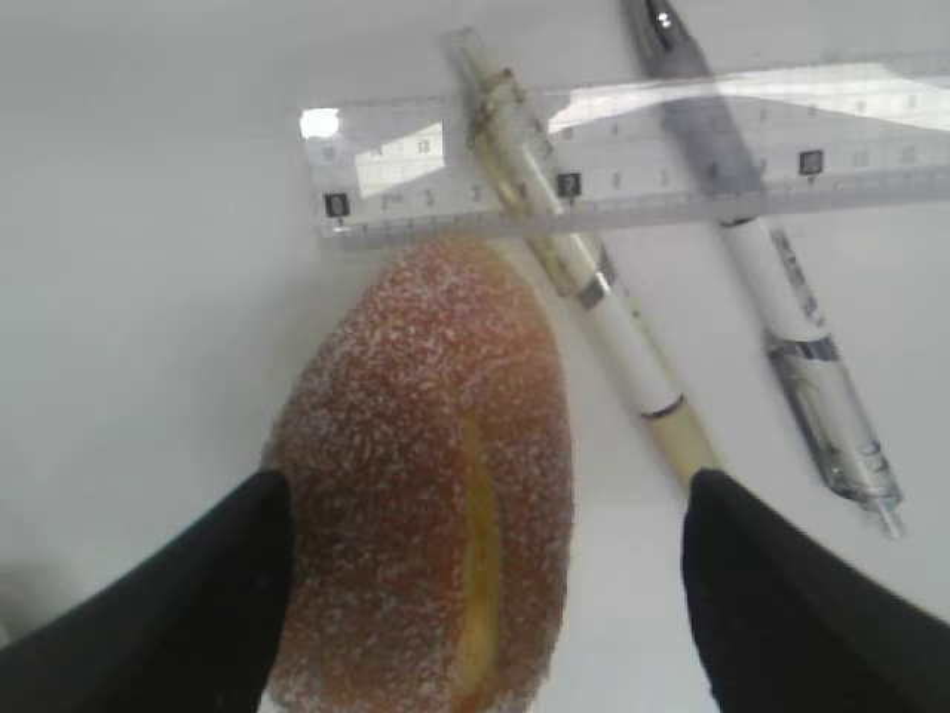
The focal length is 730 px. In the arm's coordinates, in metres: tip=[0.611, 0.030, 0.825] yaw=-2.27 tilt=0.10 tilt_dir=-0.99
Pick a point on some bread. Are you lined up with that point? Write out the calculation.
Bread: at (432, 492)
Going straight down, the gripper lands at: (490, 525)
Error right in the picture: about -0.008 m
Error up in the picture: about 0.009 m
Picture right, in the arm's axes = (cos(yaw), sin(yaw)) = (cos(-2.27), sin(-2.27)) = (-0.644, -0.765)
Picture up, in the arm's axes = (-sin(yaw), cos(yaw)) = (0.765, -0.644)
Move = error right * picture right + error up * picture up = -0.008 * (-0.644, -0.765) + 0.009 * (0.765, -0.644) = (0.012, 0.000) m
Target = tip + move = (0.611, 0.030) + (0.012, 0.000) = (0.623, 0.030) m
Distance to move = sqrt(0.012^2 + 0.000^2) = 0.012 m
Lined up (within 0.02 m)? 0.012 < 0.02, so yes
